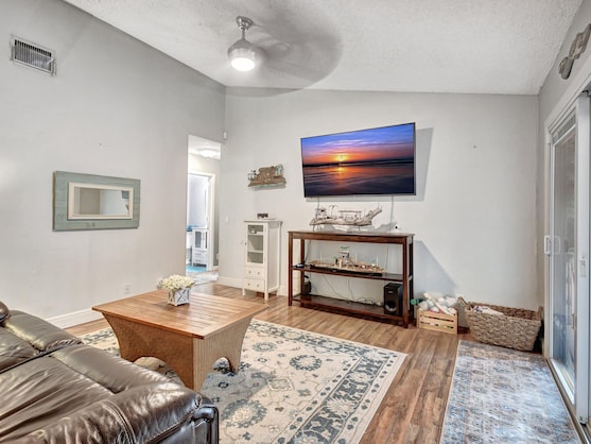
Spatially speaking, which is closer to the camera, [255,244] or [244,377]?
[244,377]

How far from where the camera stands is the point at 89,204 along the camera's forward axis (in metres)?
3.55

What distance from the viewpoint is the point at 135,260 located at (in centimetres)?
404

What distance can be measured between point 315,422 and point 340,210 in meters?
2.87

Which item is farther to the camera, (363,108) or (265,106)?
(265,106)

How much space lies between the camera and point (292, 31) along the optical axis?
307 cm

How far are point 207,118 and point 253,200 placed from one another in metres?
1.46

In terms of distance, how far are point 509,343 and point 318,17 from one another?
3282 mm

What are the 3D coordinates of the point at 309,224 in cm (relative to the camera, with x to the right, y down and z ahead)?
(19, 4, 457)

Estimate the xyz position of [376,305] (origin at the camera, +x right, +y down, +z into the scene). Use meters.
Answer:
(1.00, 1.04, 4.04)

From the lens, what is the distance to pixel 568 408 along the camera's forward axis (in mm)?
2037

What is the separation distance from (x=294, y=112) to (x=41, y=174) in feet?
10.5

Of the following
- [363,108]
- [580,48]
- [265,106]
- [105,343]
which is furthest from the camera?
[265,106]

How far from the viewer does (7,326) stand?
1927 mm

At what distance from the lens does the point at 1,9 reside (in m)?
2.84

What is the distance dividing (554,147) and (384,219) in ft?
5.91

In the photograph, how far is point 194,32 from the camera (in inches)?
140

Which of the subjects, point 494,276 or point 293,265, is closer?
point 494,276

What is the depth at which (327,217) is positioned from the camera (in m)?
4.27

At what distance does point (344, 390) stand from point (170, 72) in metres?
4.40

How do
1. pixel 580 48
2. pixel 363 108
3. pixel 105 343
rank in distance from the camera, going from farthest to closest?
pixel 363 108 → pixel 105 343 → pixel 580 48

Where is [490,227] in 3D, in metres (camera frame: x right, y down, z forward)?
(2.07, 0.06, 3.50)

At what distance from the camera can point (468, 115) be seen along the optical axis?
11.8 ft
